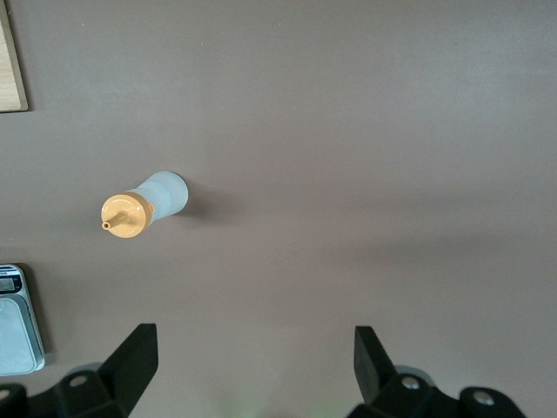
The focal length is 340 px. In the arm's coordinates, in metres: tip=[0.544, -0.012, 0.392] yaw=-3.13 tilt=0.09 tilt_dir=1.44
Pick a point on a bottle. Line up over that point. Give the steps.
Bottle: at (159, 198)
Spot straight below the gripper: (274, 198)
Offset right in the image ≈ -0.147 m
Offset up in the image ≈ 0.021 m
Image right, in the arm's axes = (cos(yaw), sin(yaw)) = (cos(-3.13), sin(-3.13)) = (-1.000, -0.012)
Image up, in the arm's axes = (-sin(yaw), cos(yaw)) = (0.012, -1.000)
Move = offset right × image right + offset up × image up = -0.147 × (-1.000, -0.012) + 0.021 × (0.012, -1.000) = (0.147, -0.019) m
New position = tip + move = (0.544, -0.012) + (0.147, -0.019) = (0.691, -0.031) m
Distance to move = √(0.147² + (-0.019)²) = 0.148 m
Lined up already (within 0.02 m)? 0.148 ≥ 0.02, so no
